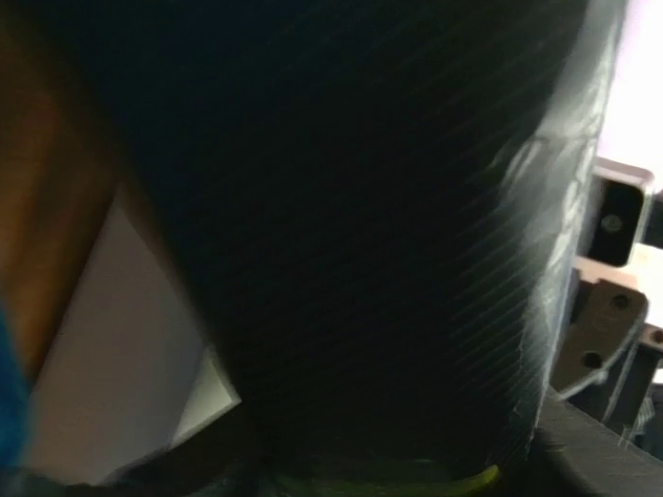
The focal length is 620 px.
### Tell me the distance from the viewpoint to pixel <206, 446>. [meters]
0.085 meters

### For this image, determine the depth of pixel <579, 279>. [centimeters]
25.7 centimeters

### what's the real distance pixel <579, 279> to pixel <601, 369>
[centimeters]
5.0 centimeters

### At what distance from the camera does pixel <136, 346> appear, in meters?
0.136 meters

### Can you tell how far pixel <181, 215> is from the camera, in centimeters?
6.5 centimeters

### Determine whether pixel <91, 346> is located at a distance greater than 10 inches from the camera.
No

